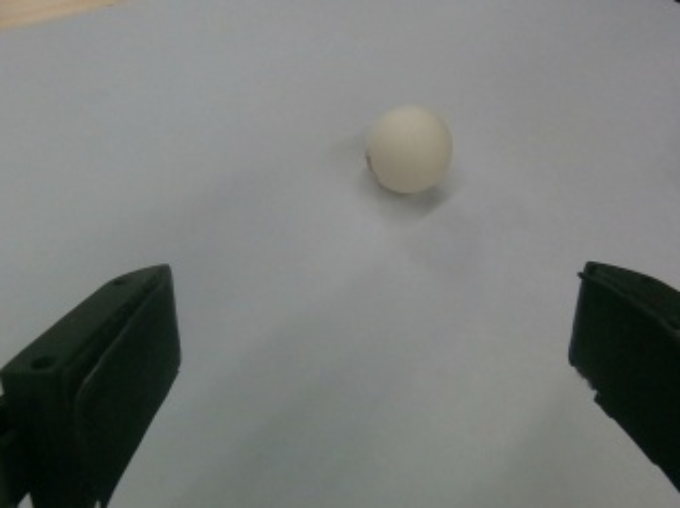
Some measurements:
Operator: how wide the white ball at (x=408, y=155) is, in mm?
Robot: Somewhere near 36 millimeters.
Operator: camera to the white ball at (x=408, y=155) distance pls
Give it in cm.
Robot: Depth: 20.4 centimeters.
